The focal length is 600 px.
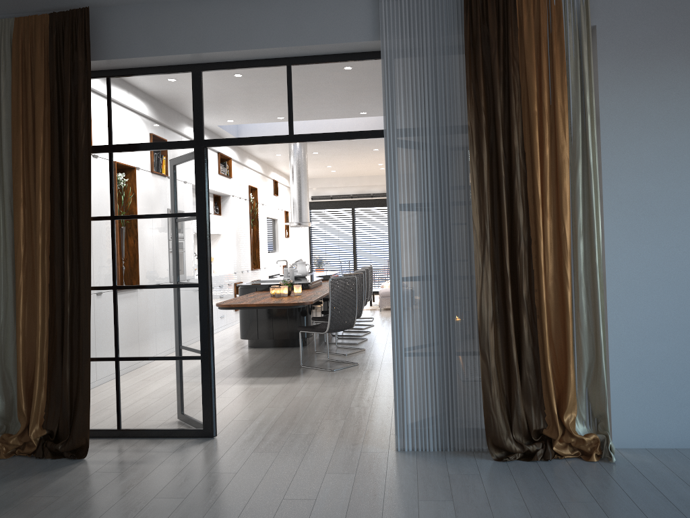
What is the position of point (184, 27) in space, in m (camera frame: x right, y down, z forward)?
(-1.11, -1.48, 4.12)

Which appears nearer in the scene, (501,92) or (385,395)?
(501,92)

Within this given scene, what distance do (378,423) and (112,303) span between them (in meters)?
2.17

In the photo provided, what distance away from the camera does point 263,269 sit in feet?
43.6

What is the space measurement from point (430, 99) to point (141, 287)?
8.03 ft

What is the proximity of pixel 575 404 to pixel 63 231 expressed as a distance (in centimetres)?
355

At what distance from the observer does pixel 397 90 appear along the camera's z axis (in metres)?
3.92

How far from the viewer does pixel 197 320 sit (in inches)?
170

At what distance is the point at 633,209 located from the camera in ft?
12.5

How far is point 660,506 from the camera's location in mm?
2951

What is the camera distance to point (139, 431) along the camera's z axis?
171 inches

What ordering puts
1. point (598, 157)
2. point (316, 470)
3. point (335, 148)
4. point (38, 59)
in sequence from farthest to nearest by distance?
point (335, 148), point (38, 59), point (598, 157), point (316, 470)

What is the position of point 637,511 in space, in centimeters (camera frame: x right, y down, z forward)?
(142, 130, 291)

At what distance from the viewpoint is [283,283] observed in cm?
711

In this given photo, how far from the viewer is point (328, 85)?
13.9 feet

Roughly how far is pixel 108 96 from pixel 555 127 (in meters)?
3.16

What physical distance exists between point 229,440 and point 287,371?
234 cm

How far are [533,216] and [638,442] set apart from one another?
1.58 m

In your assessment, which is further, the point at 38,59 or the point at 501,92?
the point at 38,59

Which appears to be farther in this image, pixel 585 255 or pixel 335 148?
pixel 335 148

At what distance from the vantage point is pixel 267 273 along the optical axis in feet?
45.0

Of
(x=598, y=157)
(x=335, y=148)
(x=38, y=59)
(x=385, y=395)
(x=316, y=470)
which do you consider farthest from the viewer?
(x=335, y=148)

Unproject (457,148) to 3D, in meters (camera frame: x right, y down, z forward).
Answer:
(0.73, -0.61, 3.87)
